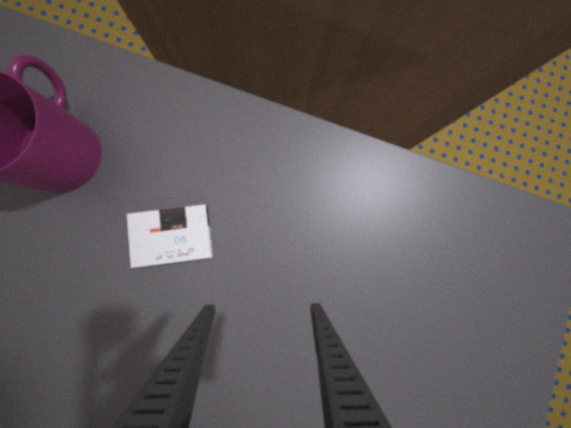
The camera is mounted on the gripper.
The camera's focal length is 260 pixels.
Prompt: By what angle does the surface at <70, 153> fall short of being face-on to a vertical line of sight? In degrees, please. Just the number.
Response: 89

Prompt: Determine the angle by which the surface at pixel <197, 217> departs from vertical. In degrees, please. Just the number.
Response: 90

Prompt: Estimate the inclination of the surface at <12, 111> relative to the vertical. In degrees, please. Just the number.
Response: 1

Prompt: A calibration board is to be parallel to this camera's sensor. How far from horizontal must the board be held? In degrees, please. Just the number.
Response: 6

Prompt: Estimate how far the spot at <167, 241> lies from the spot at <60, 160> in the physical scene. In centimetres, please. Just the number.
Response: 12.3

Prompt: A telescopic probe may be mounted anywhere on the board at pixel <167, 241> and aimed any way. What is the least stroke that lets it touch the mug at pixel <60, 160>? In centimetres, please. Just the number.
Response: 6.2

